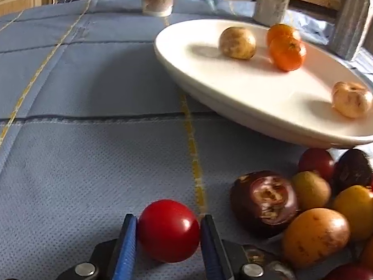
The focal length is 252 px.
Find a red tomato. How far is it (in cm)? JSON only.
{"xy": [170, 235], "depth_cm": 11.1}
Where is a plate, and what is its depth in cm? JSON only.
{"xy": [253, 96], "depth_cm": 22.1}
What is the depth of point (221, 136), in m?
0.195
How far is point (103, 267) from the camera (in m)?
0.080
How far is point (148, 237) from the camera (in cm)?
11.4
